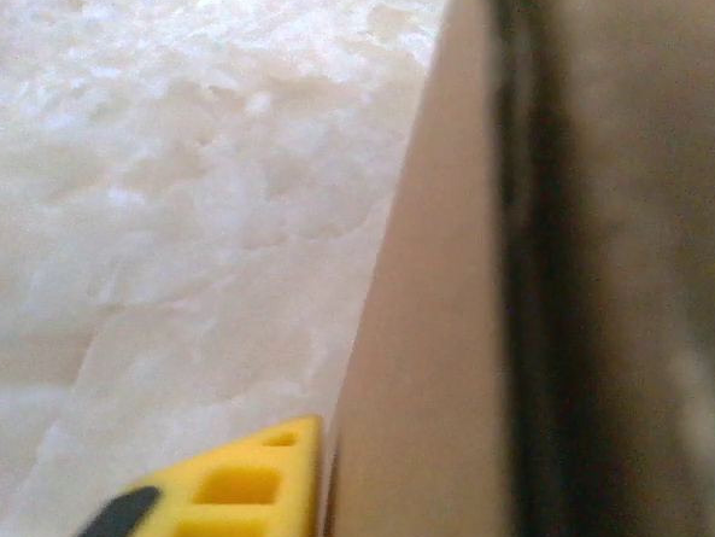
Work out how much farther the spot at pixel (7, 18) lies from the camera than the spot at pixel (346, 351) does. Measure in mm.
around 70 millimeters

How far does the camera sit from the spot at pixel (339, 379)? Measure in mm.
around 165 millimeters

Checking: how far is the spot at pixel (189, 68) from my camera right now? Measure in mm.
around 238 millimeters

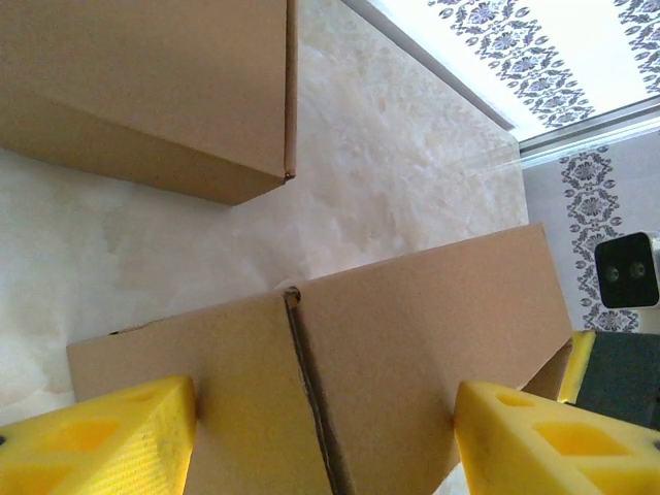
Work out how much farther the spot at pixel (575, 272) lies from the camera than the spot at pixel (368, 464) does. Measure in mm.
around 564 millimeters

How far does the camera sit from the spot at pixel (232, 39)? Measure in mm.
around 199 millimeters

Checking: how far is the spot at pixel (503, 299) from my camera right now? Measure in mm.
around 134 millimeters

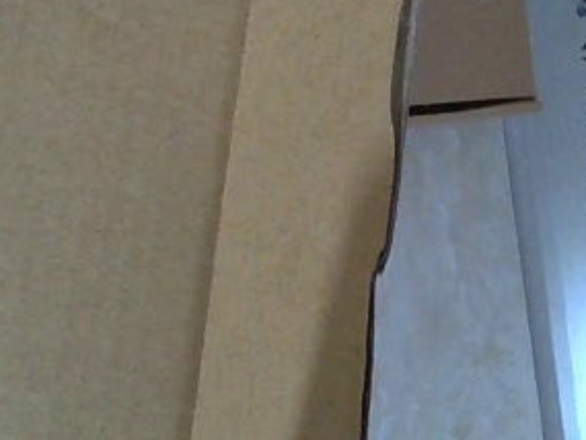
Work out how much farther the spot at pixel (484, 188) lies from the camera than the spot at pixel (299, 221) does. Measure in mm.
around 294 millimeters

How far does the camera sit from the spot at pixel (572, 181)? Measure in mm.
around 454 millimeters

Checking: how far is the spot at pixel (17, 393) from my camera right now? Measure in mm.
around 140 millimeters

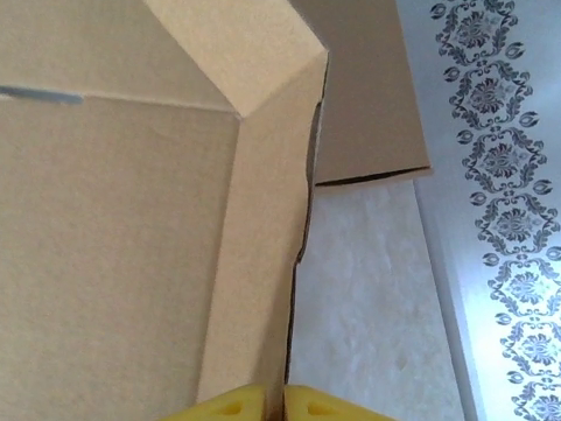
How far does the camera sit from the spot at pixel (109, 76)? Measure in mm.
around 152 millimeters

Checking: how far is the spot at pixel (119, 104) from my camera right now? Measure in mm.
around 150 millimeters

